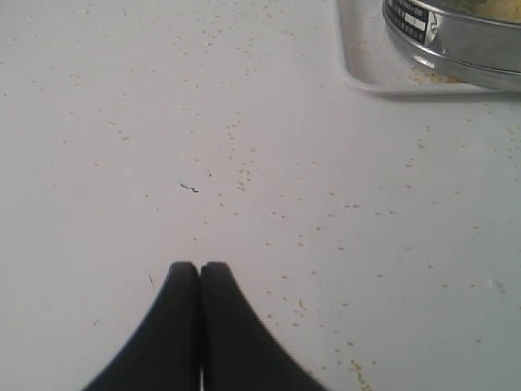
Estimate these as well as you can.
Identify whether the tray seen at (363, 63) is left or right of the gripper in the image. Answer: From what I can see, right.
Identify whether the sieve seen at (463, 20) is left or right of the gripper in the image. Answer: From what I can see, right.
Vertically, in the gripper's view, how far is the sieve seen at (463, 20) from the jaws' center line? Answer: Shift 3.8 cm up to line up.
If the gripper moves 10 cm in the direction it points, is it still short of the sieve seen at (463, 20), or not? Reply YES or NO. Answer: YES.
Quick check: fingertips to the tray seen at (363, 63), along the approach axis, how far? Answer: 30.8 cm or so.
